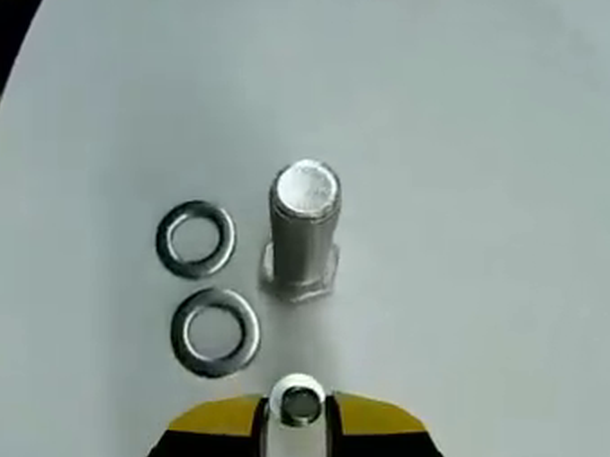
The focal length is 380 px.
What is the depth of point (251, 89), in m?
0.199
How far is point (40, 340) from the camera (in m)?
0.142
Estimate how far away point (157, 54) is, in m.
0.216
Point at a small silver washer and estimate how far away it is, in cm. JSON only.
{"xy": [297, 403], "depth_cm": 12.2}
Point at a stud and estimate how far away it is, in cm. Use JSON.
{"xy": [305, 229], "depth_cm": 10.0}
